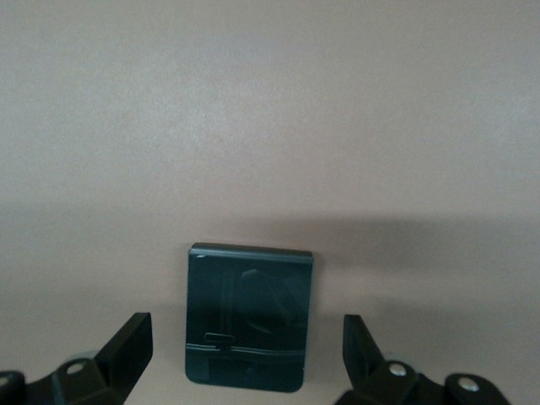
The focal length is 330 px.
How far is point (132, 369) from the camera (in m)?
0.129
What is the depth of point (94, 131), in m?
0.201
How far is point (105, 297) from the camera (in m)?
0.210
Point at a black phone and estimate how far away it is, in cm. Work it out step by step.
Pixel: (249, 295)
Opposite edges: (239, 387), (252, 247)
Apparent size = sqrt((252 - 239)**2 + (387 - 247)**2) = 141 px
Physical size ~ 8.5 cm
Depth = focal length * physical size / apparent size = 330 * 8.5 / 141 = 19.9 cm
